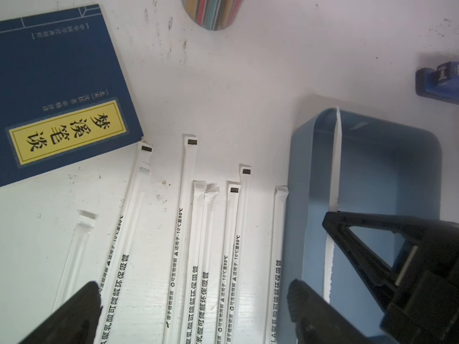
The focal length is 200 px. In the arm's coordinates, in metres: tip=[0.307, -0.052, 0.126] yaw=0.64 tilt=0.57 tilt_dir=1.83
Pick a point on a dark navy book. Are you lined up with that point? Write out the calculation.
Dark navy book: at (8, 102)
Where the gripper would land: (173, 235)
Error right in the image ≈ -0.143 m
Error up in the image ≈ 0.114 m
Image right, in the arm's axes = (cos(yaw), sin(yaw)) = (cos(0.64), sin(0.64)) = (0.802, 0.597)
Image up, in the arm's axes = (-sin(yaw), cos(yaw)) = (-0.597, 0.802)
Move = error right · image right + error up · image up = -0.143 · (0.802, 0.597) + 0.114 · (-0.597, 0.802) = (-0.183, 0.006) m
New position = tip + move = (0.307, -0.052) + (-0.183, 0.006) = (0.124, -0.046) m
Distance to move = √((-0.183)² + 0.006²) = 0.183 m
Lined up (within 0.02 m)? 0.183 ≥ 0.02, so no
